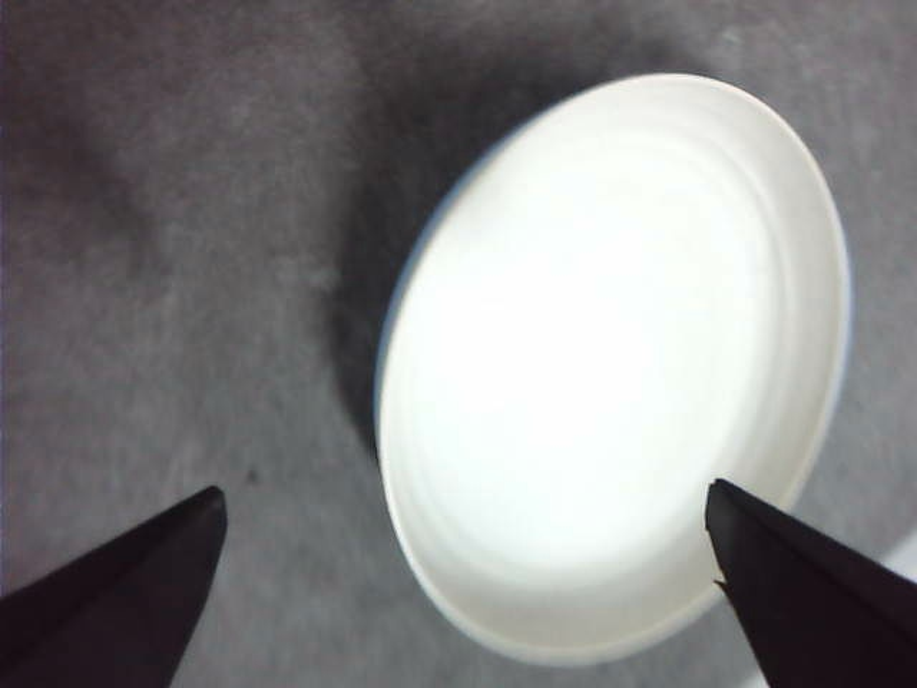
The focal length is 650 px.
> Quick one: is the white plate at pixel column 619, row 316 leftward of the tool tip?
No
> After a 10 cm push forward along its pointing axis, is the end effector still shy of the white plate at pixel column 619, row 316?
Yes
